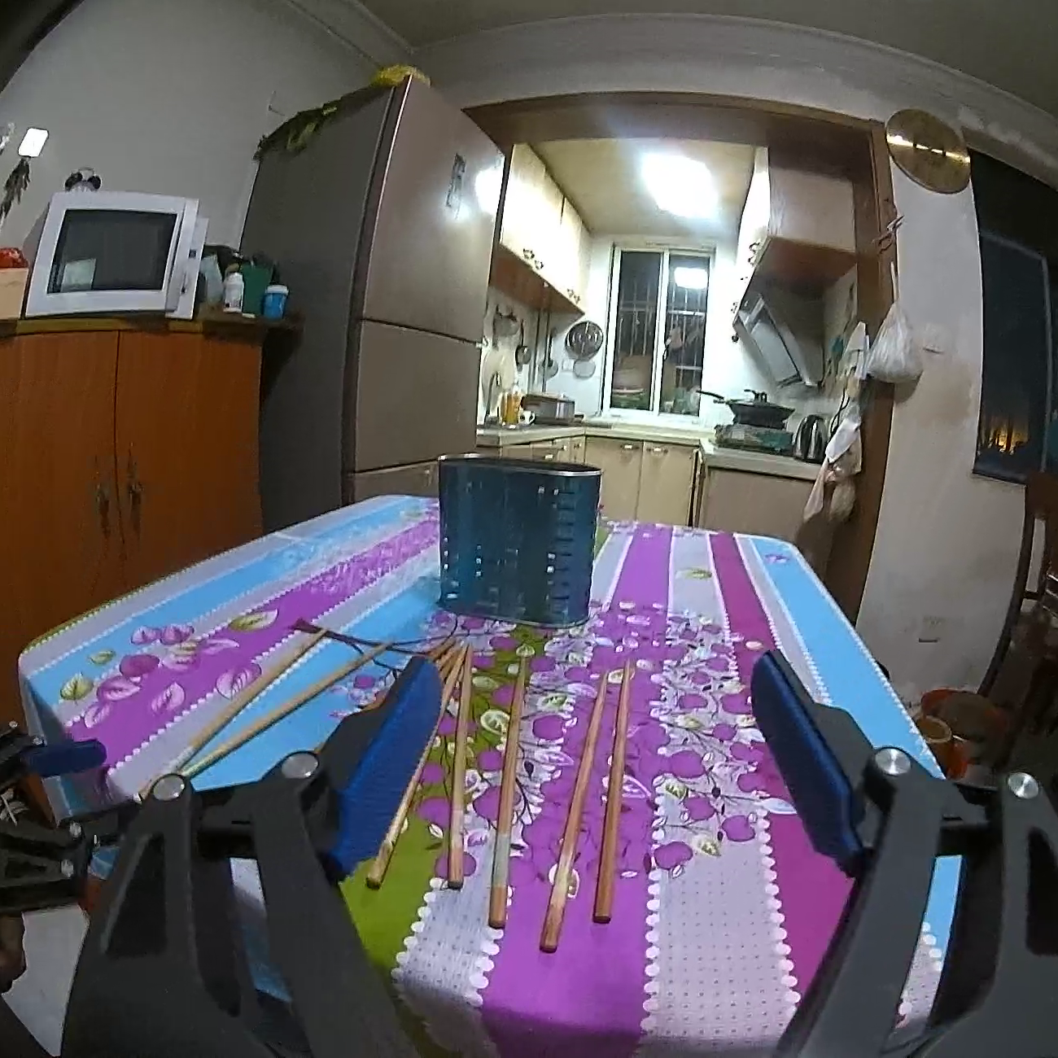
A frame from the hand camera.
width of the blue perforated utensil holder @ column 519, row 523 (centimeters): 13.9
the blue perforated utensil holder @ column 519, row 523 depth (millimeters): 418
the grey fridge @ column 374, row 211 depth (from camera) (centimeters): 86.9
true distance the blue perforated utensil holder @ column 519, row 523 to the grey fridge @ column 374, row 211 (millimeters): 961
